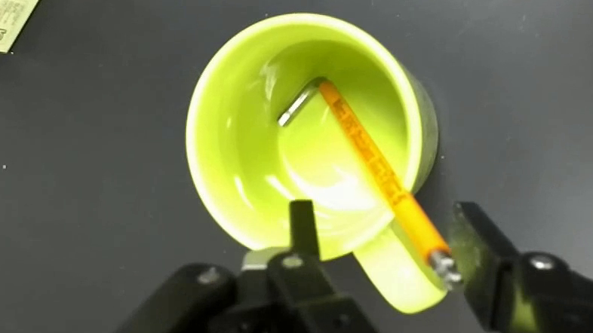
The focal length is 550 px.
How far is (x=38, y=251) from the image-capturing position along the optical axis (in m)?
0.351

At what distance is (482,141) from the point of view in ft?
0.866

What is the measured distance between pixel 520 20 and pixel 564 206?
87 millimetres

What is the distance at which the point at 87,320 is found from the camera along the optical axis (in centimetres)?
34.3

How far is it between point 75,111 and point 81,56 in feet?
0.109

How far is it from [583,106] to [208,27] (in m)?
0.191

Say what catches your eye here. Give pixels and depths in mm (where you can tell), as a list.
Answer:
- handle (400,276): 199 mm
- yellow mug (222,123): 216 mm
- orange stick (377,162)

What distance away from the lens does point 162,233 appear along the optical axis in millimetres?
321

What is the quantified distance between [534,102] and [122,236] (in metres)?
0.237

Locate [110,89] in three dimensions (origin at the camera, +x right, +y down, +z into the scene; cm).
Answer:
(-11.0, -4.6, 32.5)

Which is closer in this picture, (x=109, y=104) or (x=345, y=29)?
(x=345, y=29)

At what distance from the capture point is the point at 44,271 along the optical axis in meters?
0.350

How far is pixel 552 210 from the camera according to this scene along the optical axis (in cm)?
25.7

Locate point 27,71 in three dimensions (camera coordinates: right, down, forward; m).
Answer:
(-0.168, -0.059, 0.343)

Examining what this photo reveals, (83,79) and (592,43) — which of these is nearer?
(592,43)

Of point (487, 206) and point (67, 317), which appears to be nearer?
point (487, 206)

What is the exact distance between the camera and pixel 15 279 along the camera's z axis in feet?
1.174

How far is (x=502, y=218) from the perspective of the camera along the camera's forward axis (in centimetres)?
26.4
